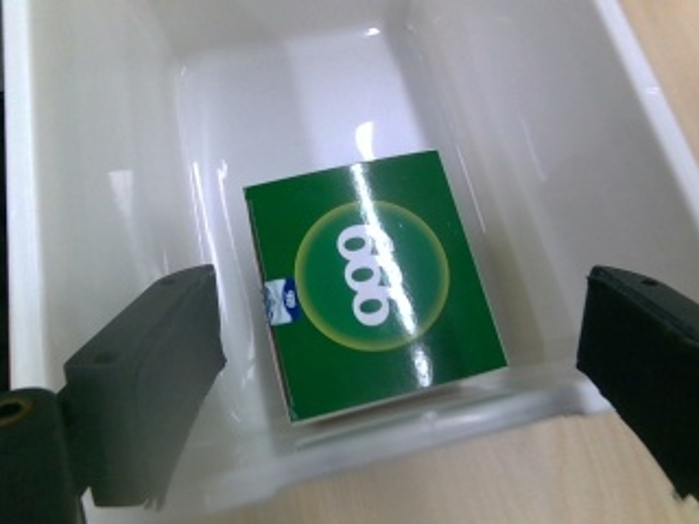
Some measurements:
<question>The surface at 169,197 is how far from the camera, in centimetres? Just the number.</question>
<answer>22.3</answer>
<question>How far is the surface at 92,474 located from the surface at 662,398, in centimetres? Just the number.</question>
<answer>8.8</answer>
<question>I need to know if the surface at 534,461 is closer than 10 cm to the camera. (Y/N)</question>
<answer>N</answer>
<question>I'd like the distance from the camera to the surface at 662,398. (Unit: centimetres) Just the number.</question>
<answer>7.6</answer>
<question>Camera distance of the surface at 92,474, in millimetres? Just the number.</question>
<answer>68</answer>
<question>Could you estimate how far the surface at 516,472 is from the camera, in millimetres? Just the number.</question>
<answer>223</answer>
